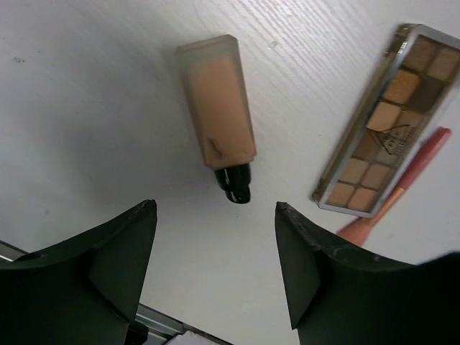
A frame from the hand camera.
Question: In which direction, leftward or rightward from the camera, would a sideways sweep of the brown palette bring it into contact with the frosted beige bottle at pixel (210, 62)?
Answer: Leftward

Question: If the arm must grab whichever item is horizontally nearer the right edge of the image, which does it take, the frosted beige bottle at pixel (210, 62) or the brown palette?
Answer: The brown palette

